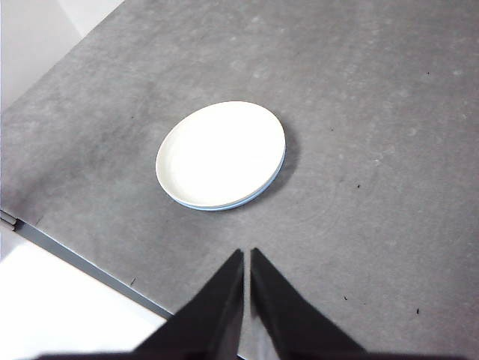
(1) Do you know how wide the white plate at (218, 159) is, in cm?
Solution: 19.7 centimeters.
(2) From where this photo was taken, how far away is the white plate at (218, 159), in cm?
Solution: 52.4 centimeters.
